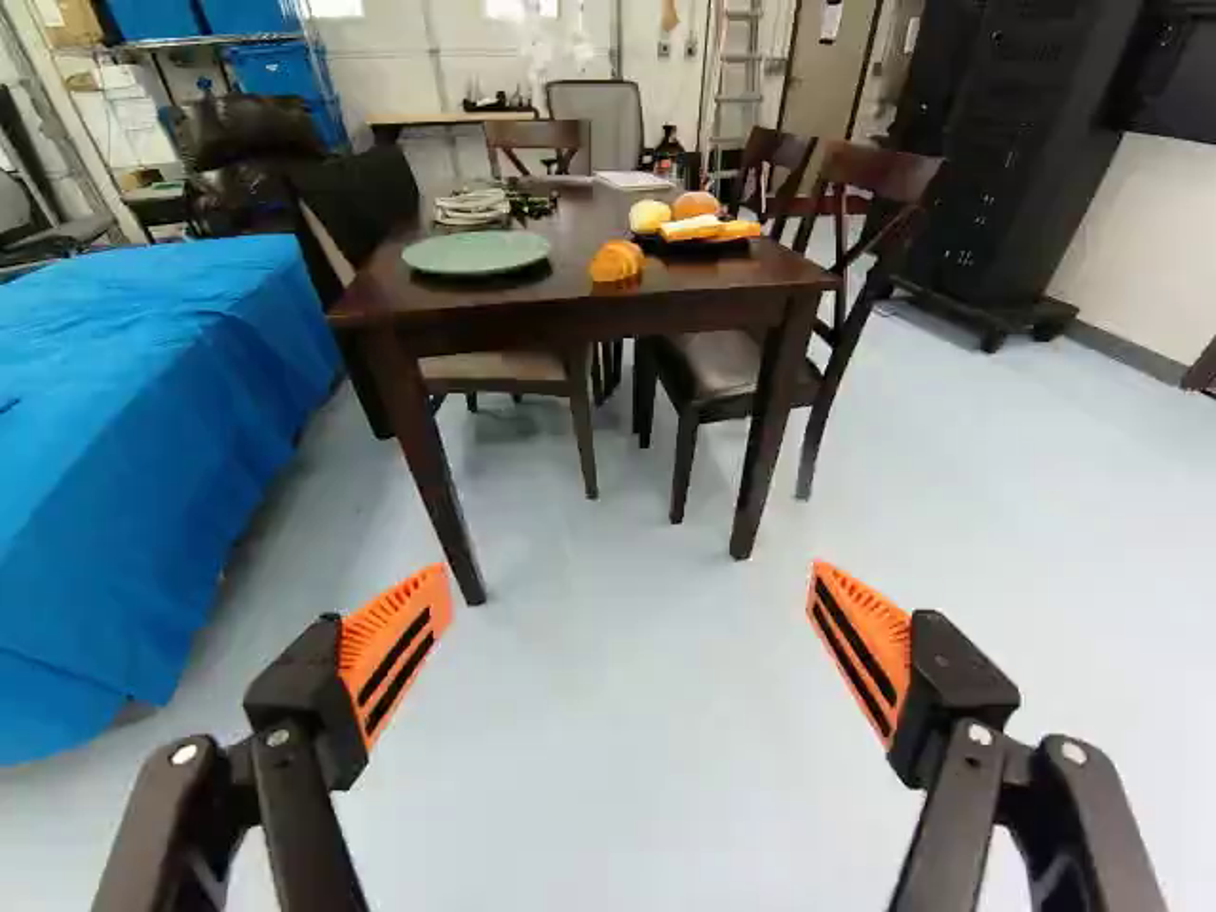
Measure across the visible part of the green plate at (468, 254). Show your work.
Physical size ≈ 24.8 cm
Edge pixels: (403, 259), (549, 248)
Size in the image = sqrt((549 - 403)^2 + (259 - 248)^2) = 146 px
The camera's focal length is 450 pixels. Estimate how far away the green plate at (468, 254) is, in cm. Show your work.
Distance from the camera = focal length * physical size / size in the image = 450 * 24.8 / 146 = 76.4 cm
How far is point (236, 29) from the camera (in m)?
2.51
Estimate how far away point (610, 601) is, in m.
1.08
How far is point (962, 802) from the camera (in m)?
0.09
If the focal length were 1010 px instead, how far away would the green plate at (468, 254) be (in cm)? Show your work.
Distance from the camera = focal length * physical size / size in the image = 1010 * 24.8 / 146 = 171.6 cm
